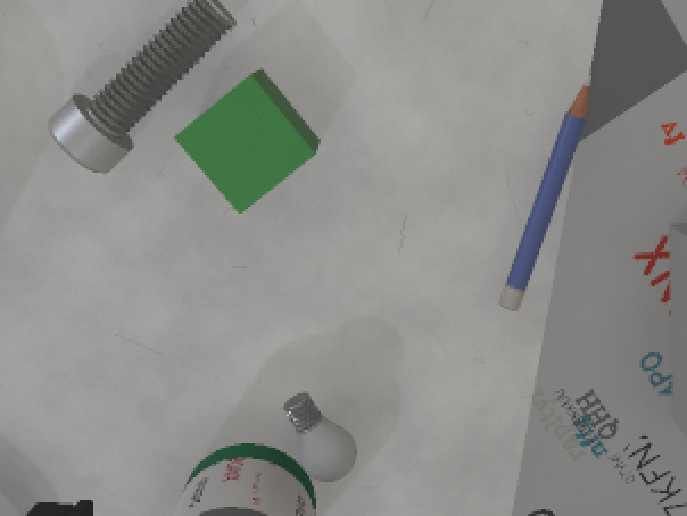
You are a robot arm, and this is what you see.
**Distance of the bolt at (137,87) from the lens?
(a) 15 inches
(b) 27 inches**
(a) 15 inches

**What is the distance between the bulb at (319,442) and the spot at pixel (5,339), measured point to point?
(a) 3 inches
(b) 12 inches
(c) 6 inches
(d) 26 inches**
(c) 6 inches

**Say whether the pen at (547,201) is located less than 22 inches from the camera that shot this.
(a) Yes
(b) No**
(a) Yes

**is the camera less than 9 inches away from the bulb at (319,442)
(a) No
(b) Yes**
(a) No

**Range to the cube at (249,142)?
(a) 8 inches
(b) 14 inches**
(b) 14 inches

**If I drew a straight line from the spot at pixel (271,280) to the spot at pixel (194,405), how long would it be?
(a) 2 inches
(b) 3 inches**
(b) 3 inches

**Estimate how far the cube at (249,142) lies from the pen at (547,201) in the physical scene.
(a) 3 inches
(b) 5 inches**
(b) 5 inches

